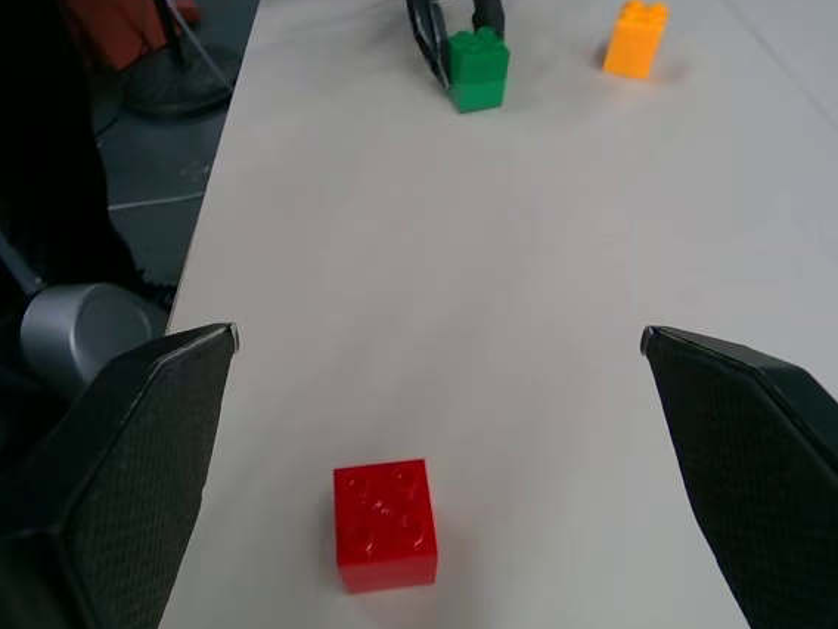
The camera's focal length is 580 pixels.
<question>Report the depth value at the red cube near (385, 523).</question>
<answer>Approximately 168 mm.</answer>
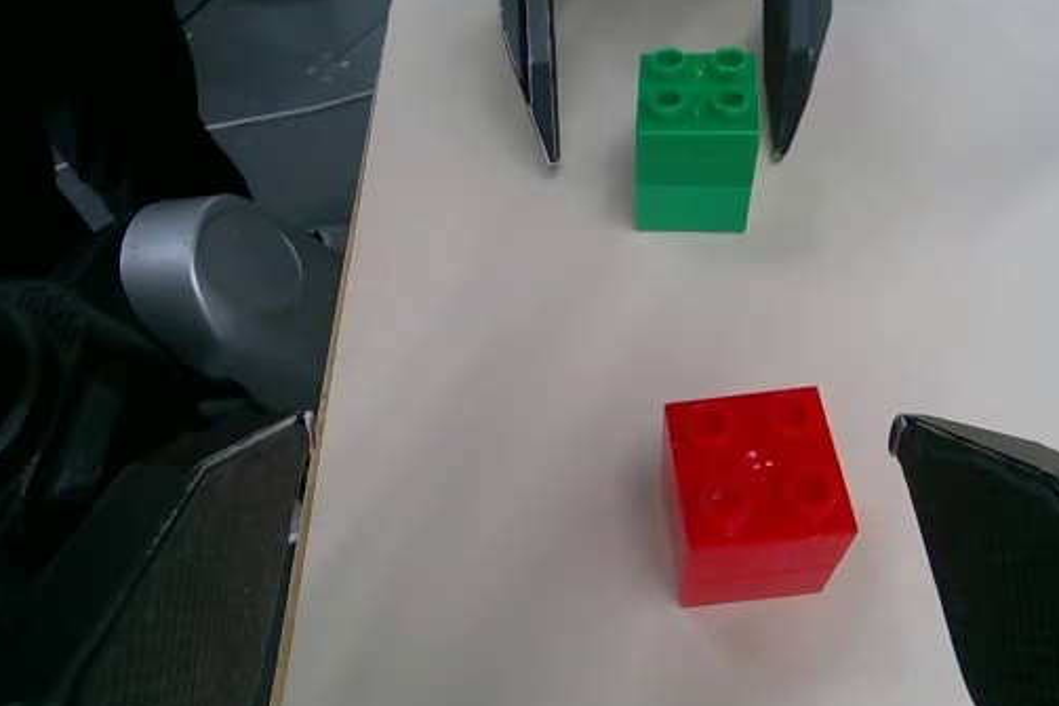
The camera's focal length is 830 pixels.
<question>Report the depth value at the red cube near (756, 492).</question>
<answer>Approximately 147 mm.</answer>
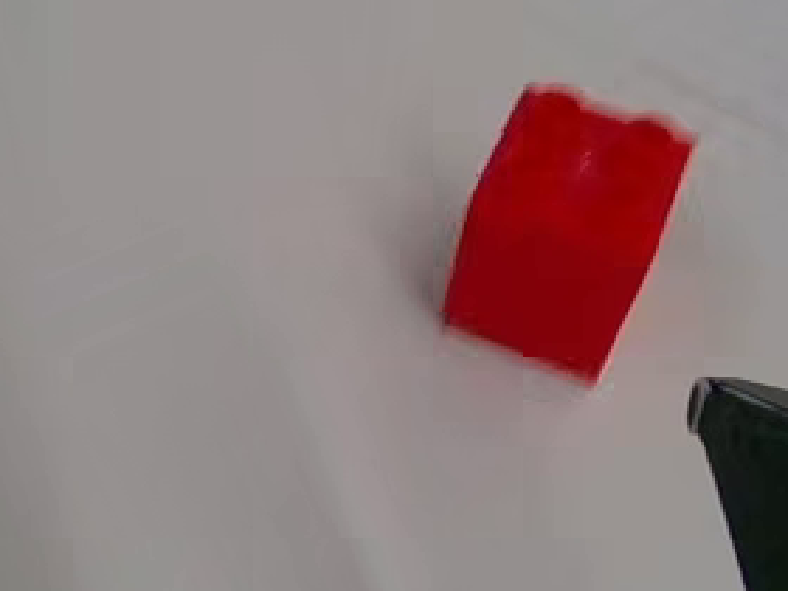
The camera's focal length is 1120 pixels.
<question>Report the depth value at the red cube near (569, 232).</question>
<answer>Approximately 187 mm.</answer>
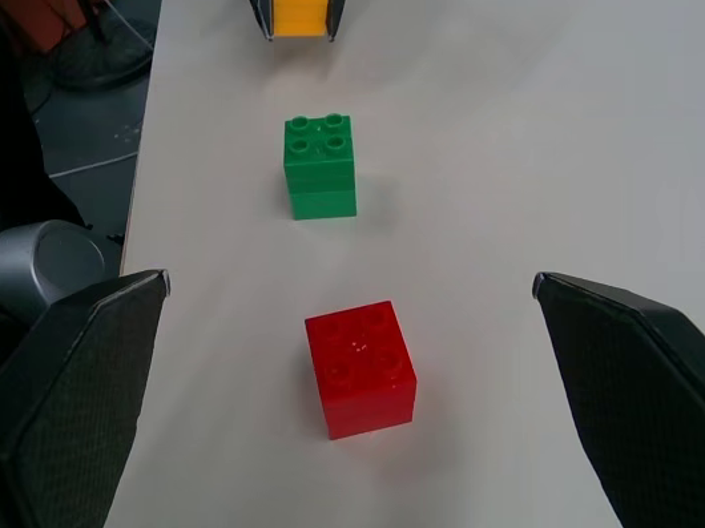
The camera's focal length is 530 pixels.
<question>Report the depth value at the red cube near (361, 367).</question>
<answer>Approximately 154 mm.</answer>
